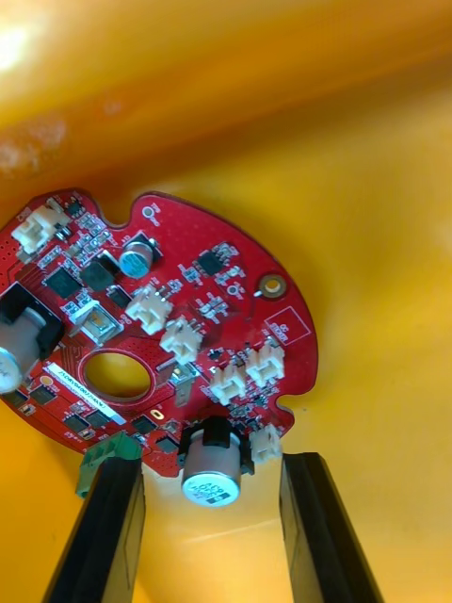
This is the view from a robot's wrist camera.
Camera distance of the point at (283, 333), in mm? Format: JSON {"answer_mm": 90}
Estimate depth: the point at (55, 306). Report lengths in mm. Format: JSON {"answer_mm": 90}
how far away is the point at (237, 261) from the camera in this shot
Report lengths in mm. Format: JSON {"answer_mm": 83}
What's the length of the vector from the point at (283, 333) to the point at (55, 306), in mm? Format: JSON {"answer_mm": 56}
